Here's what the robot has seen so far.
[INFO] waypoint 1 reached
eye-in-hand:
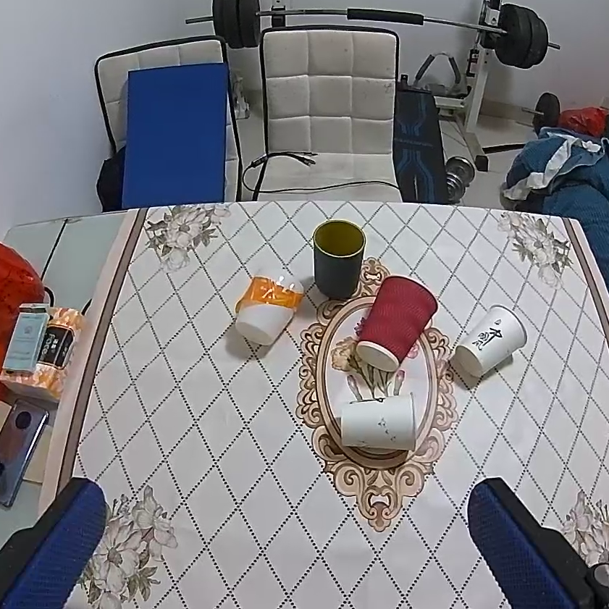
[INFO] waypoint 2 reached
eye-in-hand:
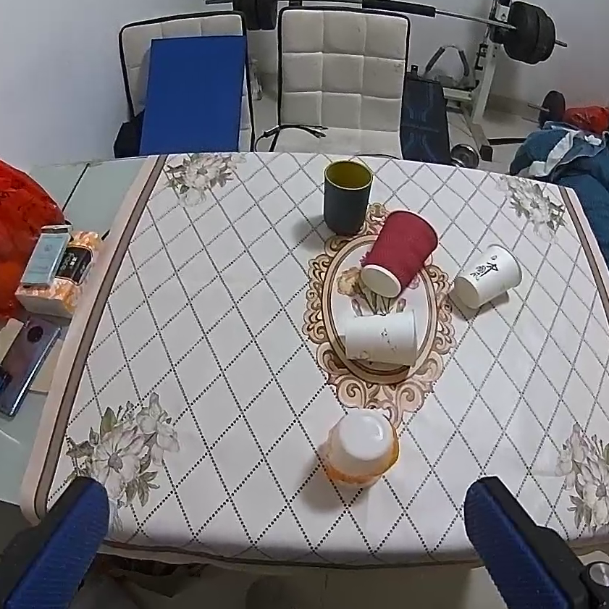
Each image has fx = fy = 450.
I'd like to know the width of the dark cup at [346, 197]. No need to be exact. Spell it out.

seven centimetres

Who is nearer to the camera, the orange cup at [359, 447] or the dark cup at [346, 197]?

the orange cup

